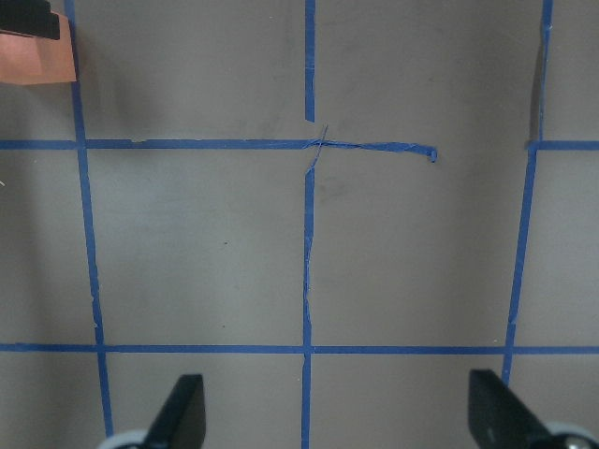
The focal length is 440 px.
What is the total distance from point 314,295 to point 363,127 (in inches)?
7.74

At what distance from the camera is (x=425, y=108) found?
1.504ft

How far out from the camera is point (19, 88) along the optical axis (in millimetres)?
457

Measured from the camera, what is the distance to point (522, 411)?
4.60 inches

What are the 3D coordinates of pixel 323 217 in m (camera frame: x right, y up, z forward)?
(0.024, 0.008, 0.485)

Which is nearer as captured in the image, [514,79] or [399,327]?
[514,79]

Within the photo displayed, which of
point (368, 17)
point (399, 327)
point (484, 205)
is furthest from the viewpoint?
point (399, 327)

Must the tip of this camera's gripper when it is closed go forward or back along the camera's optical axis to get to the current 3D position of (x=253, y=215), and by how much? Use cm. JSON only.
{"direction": "forward", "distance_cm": 32.5}

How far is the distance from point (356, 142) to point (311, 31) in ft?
0.399

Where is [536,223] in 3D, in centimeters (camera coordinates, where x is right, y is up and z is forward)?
(26.2, 0.2, 48.4)

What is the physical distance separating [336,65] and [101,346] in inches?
16.71

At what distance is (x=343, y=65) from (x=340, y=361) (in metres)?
0.338

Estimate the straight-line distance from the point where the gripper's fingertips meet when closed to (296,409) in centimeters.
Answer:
41.5

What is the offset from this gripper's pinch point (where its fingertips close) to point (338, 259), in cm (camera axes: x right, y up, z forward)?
(3.0, 1.8, 33.5)

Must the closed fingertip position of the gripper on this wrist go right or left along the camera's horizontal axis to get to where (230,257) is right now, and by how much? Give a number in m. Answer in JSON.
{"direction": "left", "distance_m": 0.092}

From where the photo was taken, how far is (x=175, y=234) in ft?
1.614

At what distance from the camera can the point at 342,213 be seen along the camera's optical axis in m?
0.484

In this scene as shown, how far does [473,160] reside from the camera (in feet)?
1.541

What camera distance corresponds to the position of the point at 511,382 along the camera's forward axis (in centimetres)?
52.7

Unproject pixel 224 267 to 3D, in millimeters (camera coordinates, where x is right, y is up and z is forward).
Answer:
(-89, -50, 500)

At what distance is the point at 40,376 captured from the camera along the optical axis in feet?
1.750

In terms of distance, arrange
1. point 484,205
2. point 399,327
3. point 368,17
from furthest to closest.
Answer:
point 399,327 > point 484,205 > point 368,17

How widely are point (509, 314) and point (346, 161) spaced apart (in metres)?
0.263

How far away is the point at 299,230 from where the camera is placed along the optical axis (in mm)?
489

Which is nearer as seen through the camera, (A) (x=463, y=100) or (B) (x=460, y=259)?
(A) (x=463, y=100)

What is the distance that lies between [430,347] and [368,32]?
0.360 m

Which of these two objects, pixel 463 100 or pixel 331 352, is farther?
pixel 331 352
